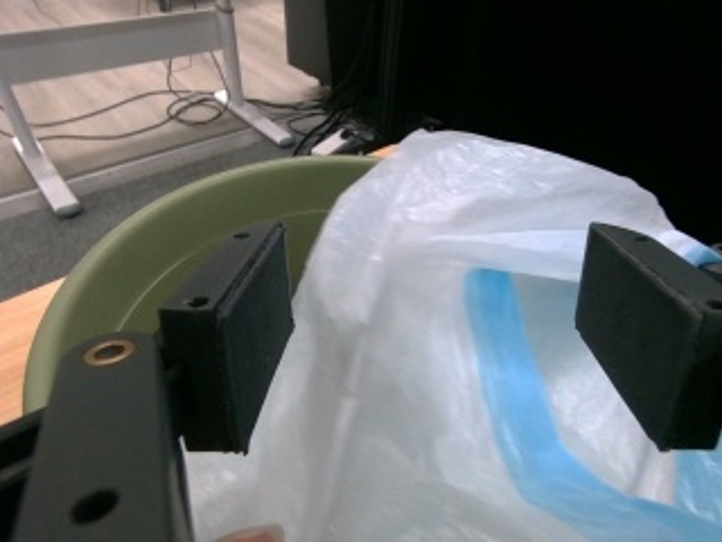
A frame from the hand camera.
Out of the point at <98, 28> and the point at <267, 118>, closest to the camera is the point at <98, 28>.
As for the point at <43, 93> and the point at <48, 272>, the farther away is the point at <43, 93>.
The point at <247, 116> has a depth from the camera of 2.02 m.
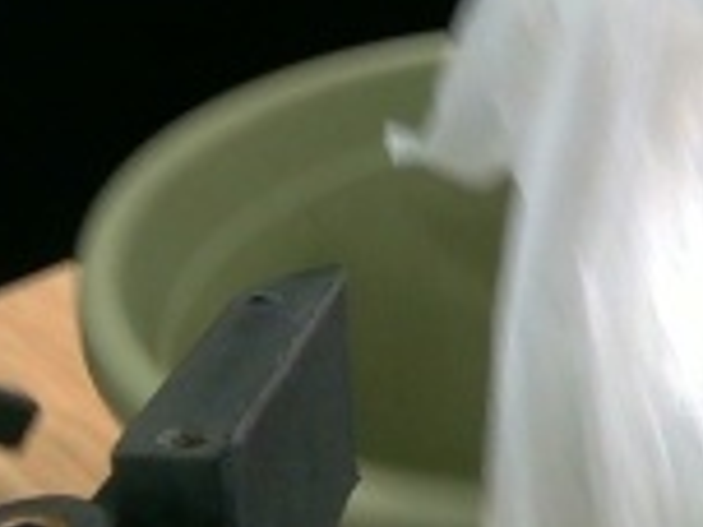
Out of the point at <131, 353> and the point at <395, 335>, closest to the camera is the point at <131, 353>.
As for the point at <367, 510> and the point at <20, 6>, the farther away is the point at <20, 6>.
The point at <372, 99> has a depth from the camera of 0.31 m.
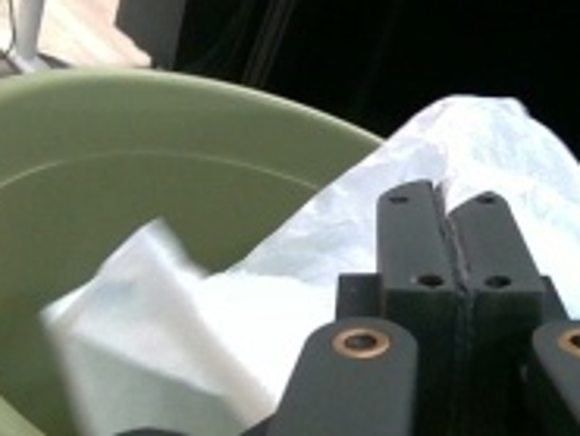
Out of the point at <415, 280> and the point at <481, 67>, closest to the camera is the point at <415, 280>.
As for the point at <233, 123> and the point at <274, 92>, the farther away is the point at <274, 92>.
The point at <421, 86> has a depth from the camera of 1.50 m.
